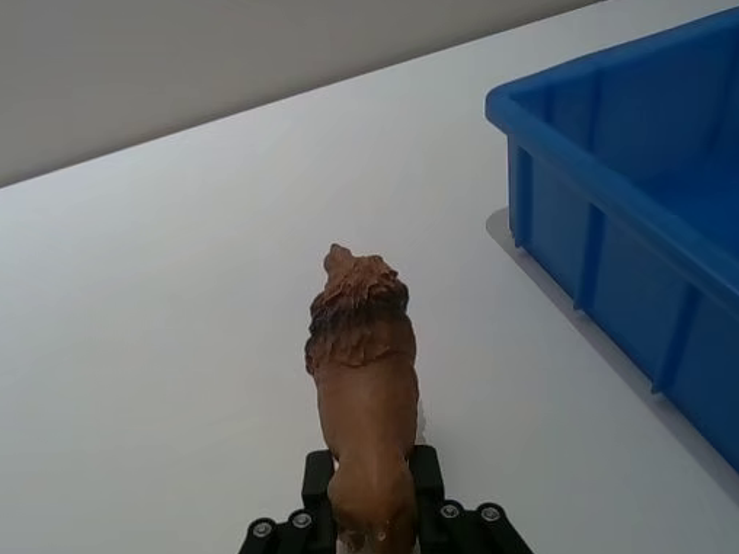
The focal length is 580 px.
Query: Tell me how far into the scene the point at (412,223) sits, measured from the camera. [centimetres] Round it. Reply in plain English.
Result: The estimated depth of the point at (412,223) from the camera is 30 cm.
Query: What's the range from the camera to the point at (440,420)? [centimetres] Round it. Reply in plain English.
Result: Measured from the camera, the point at (440,420) is 21 cm away.
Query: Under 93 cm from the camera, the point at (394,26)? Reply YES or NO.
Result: YES
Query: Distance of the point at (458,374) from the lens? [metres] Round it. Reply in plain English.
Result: From the lens, the point at (458,374) is about 0.22 m away.
